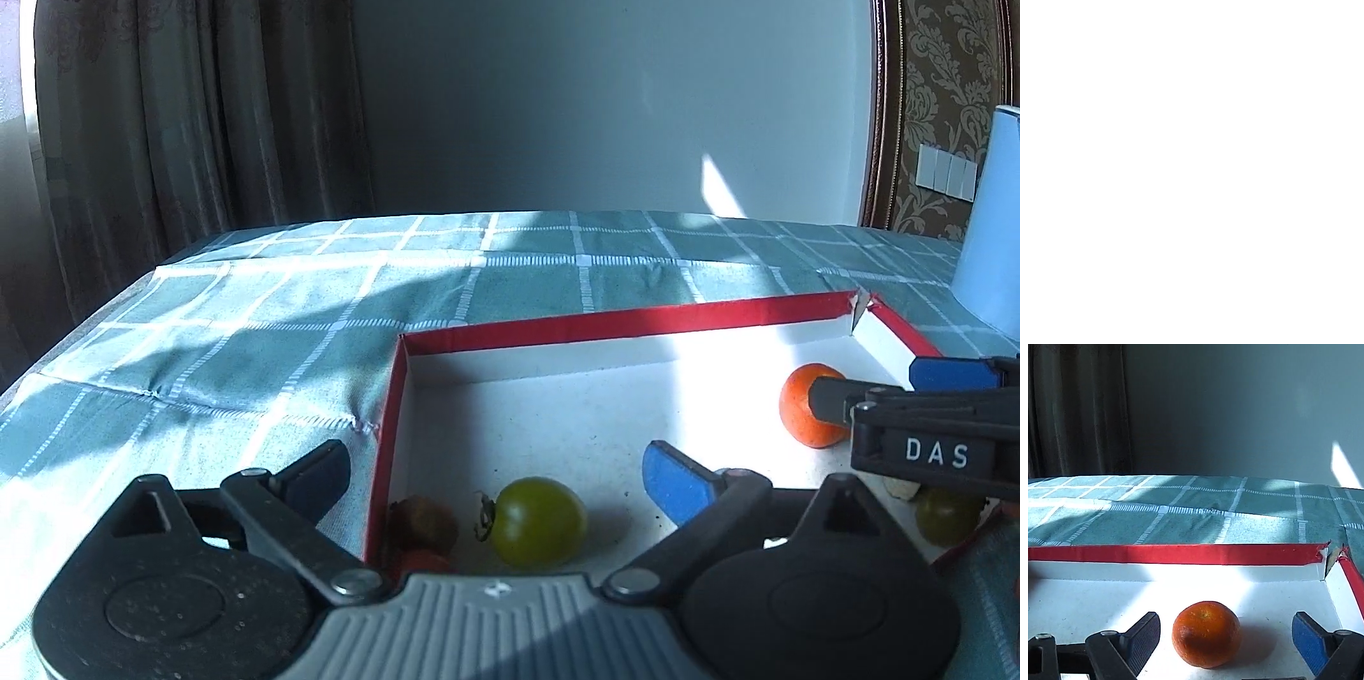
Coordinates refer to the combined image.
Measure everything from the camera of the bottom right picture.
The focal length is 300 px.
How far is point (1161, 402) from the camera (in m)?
1.10
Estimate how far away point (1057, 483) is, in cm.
55.2
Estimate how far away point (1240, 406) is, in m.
0.98
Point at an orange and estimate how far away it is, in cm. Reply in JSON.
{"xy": [1207, 634], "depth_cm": 17.3}
